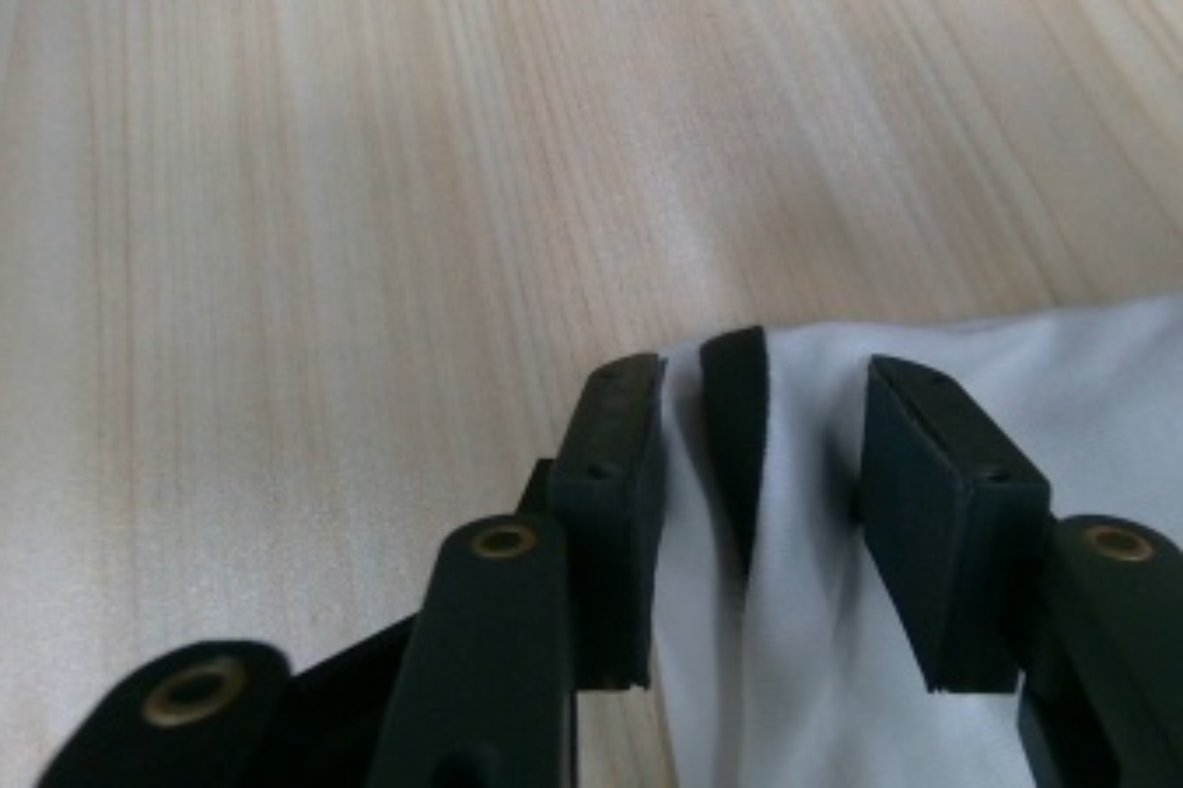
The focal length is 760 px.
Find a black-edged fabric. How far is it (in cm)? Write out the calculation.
Position in the image: (733, 355)
Edges: (735, 330), (735, 548)
Size in the image = 548 − 330 = 218 px
Physical size ≈ 2.7 cm
Depth = focal length × physical size / size in the image = 760 × 2.7 / 218 = 9.4 cm
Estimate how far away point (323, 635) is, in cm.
10.3
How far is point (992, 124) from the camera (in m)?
0.137
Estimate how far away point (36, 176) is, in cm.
12.7
